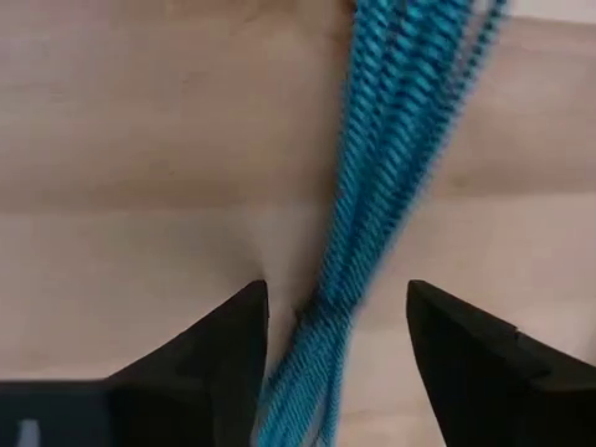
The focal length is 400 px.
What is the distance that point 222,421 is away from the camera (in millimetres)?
64

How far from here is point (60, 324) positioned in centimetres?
9.7

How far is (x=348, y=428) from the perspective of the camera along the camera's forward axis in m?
0.139

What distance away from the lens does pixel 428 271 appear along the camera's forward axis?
0.112 meters

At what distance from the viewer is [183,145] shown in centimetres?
8.2

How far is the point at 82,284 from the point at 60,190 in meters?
0.024

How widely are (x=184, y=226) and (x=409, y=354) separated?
0.082 m

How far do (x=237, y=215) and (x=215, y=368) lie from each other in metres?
0.040

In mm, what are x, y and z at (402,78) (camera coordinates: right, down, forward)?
(21, -29, 81)

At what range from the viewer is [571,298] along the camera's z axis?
0.429 feet

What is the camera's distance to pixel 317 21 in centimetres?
7.6

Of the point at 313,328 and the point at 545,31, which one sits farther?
the point at 313,328

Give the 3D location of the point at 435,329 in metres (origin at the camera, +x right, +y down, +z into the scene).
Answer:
(0.030, 0.023, 0.087)

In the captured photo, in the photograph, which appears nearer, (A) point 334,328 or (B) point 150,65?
(B) point 150,65

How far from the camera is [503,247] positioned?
0.374 feet

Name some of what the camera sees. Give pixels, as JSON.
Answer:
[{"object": "teal cable", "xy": [389, 148]}]

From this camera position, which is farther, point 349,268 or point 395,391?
point 395,391

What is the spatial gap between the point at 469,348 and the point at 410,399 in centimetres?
7.6
